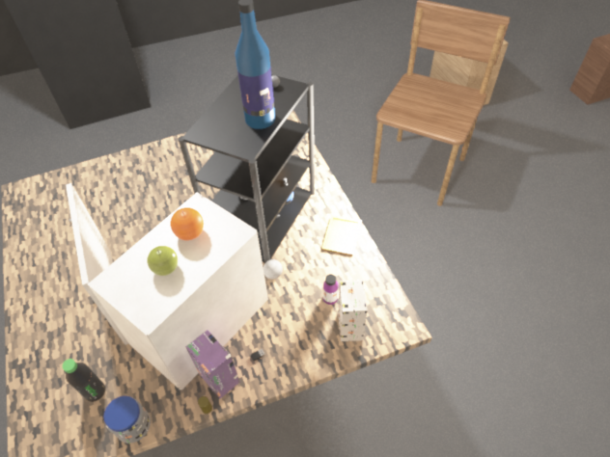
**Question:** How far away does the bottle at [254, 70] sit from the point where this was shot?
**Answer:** 1.113 m.

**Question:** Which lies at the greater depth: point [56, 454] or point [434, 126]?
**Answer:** Point [434, 126].

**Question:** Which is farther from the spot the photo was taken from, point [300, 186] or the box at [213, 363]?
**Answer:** Point [300, 186].

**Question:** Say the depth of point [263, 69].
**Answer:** 1.123 m.

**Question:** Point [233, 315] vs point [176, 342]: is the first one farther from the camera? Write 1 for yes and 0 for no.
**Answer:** 1

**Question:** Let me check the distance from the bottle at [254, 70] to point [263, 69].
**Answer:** 0.023 m.

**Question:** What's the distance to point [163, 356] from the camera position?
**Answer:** 1.117 m.

